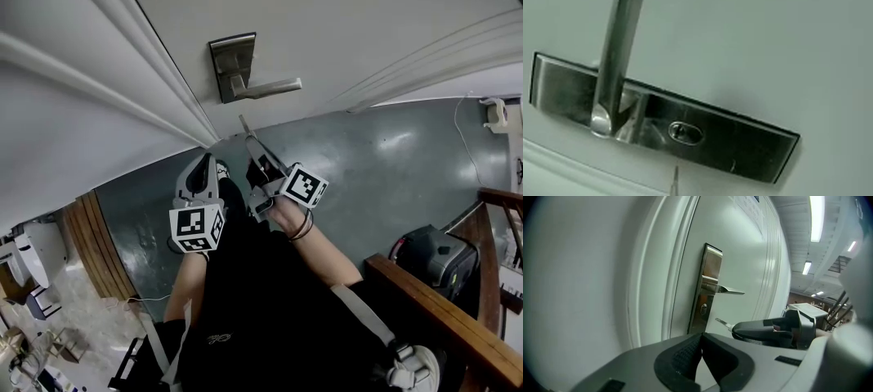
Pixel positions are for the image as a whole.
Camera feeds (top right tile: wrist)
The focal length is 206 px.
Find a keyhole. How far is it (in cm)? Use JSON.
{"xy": [685, 129], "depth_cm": 21.6}
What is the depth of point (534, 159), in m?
0.26
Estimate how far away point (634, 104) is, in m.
0.21
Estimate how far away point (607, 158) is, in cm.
24.7
